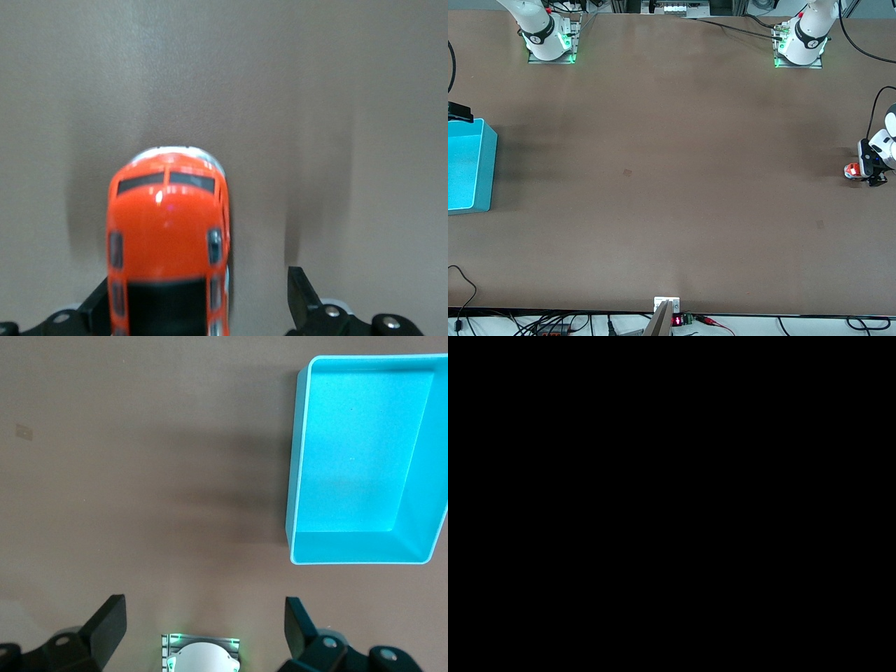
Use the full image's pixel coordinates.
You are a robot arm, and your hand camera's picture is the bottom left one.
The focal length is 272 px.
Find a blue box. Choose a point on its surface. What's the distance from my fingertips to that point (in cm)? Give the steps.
Where the fingertips would meet: at (207, 603), depth: about 16.4 cm
Blue box: at (364, 455), depth: about 49.0 cm
Forward = object depth - fingertip depth = 49.0 - 16.4 = 32.6 cm
Right of the fingertips: about 26.3 cm
Down from the fingertips: about -15.0 cm
Total distance = sqrt(forward^2 + right^2 + down^2) = sqrt(32.6^2 + 26.3^2 + (-15.0)^2) = 44.5 cm
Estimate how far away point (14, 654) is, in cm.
9.8
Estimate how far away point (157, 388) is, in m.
0.454
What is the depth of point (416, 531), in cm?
47.4
